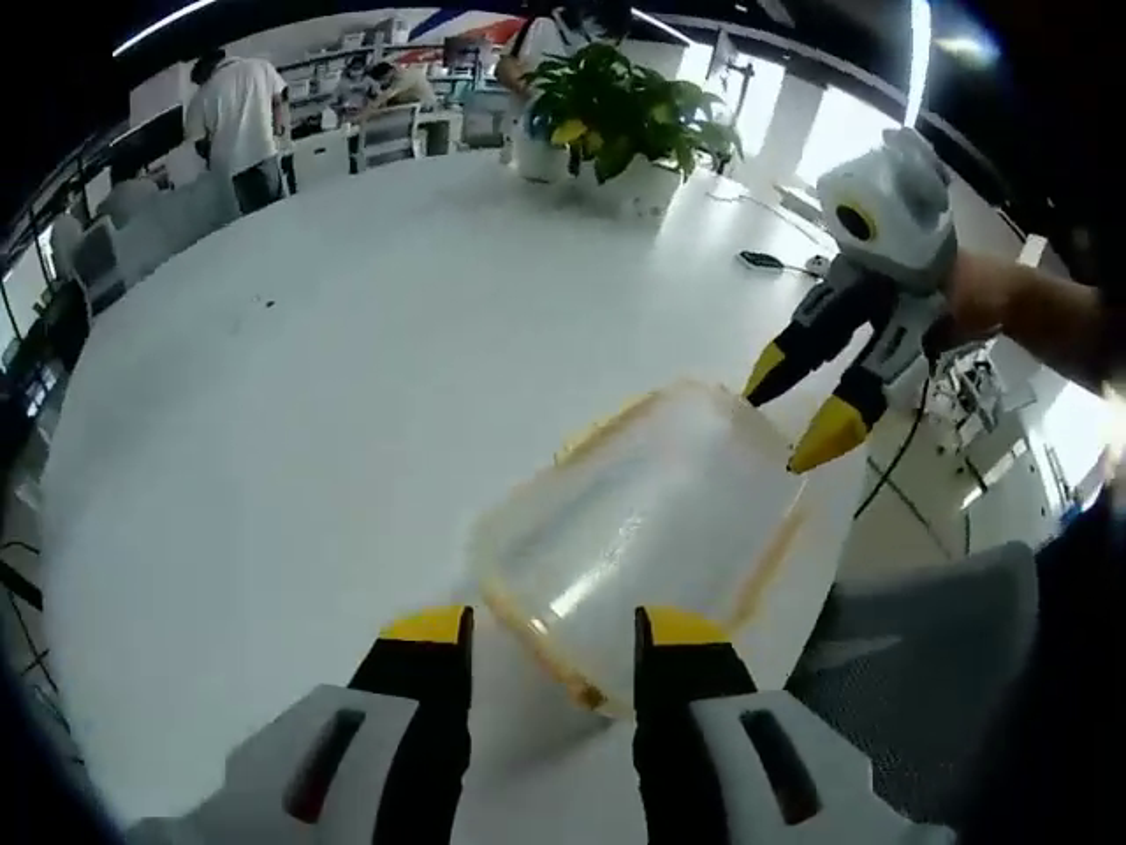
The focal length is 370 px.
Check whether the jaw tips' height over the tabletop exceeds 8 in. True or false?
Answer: False.
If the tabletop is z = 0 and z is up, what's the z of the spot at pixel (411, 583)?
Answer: Its height is 0.0 in.
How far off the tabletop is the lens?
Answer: The camera is at 8.3 in.
